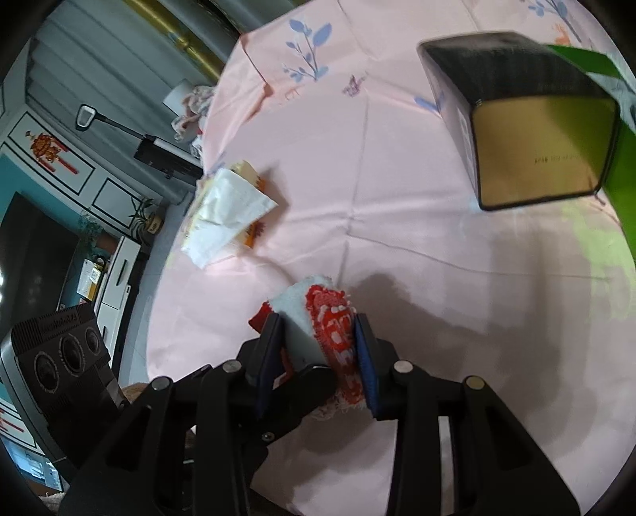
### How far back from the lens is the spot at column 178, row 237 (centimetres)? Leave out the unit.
42.2

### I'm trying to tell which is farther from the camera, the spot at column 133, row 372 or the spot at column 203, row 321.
spot at column 133, row 372

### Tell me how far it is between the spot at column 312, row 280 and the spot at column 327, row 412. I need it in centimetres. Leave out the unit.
6.8

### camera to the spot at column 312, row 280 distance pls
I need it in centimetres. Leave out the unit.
12.4

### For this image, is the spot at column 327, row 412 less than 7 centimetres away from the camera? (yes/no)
No.

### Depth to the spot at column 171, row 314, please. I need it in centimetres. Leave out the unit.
31.6

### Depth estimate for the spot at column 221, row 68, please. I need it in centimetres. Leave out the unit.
77.9

